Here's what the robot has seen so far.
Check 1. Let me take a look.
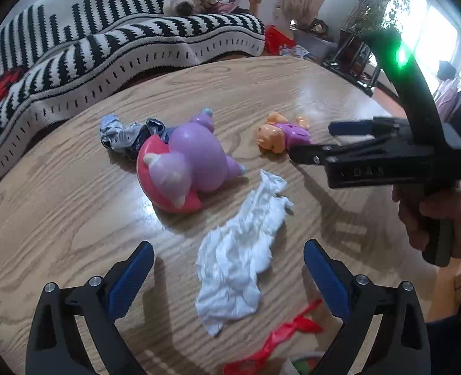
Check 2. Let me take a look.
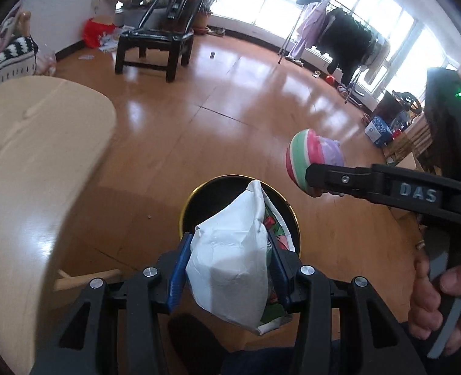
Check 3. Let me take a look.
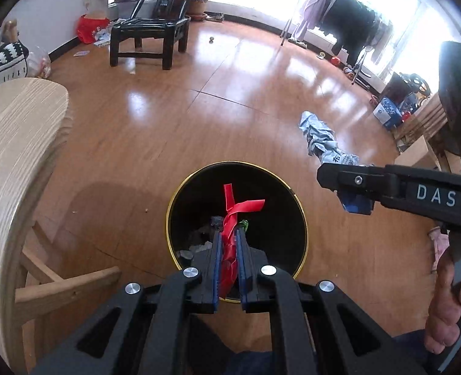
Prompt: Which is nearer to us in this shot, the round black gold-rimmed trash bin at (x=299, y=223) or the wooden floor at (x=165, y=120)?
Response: round black gold-rimmed trash bin

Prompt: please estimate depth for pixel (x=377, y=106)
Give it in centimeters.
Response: 144.8

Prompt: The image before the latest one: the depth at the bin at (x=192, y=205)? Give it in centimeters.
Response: 34.4

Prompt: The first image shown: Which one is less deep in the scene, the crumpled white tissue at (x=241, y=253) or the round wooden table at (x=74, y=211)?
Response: crumpled white tissue

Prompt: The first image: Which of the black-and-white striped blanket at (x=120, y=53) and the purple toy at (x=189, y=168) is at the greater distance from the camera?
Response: black-and-white striped blanket

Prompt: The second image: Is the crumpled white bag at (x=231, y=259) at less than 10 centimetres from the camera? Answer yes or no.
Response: Yes

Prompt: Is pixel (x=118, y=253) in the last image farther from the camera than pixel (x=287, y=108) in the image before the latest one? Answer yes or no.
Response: No

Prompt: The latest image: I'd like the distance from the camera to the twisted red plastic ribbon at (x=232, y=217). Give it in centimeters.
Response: 13.8

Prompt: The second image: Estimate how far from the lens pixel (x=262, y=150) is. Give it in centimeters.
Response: 87.3

